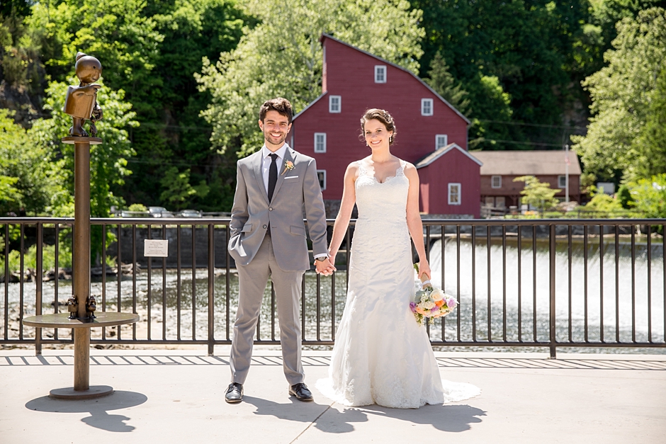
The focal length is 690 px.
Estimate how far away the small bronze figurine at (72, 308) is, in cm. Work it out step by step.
Endpoints: (71, 296), (74, 319)
Physical span ≈ 14.5 cm
Span in the image = sqrt((74 - 71)^2 + (319 - 296)^2) = 23 px
Depth = focal length * physical span / span in the image = 690 * 14.5 / 23 = 435.0 cm
